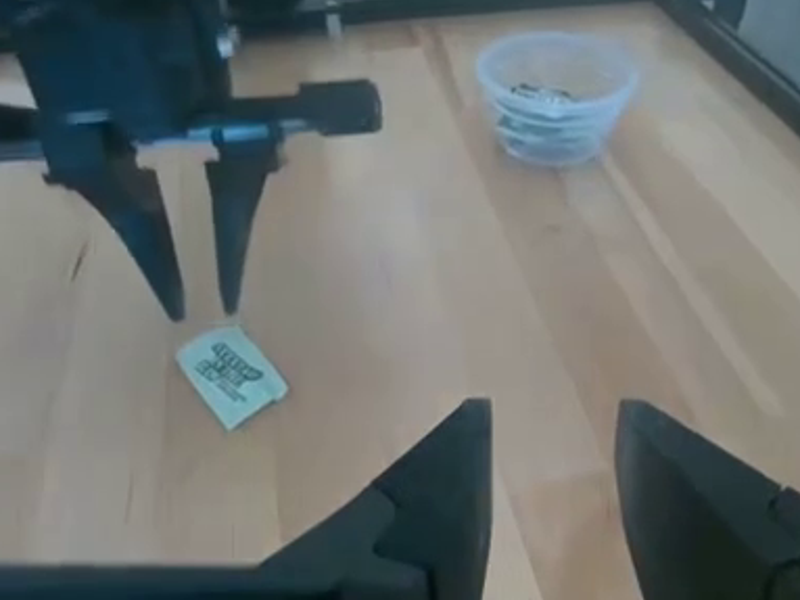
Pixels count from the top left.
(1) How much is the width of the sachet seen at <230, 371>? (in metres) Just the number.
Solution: 0.034
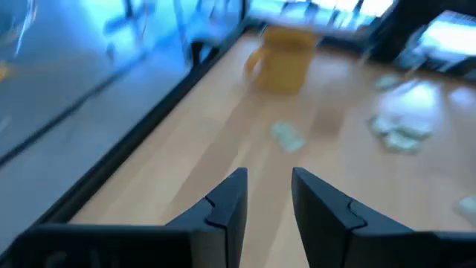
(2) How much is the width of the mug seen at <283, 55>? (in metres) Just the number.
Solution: 0.103
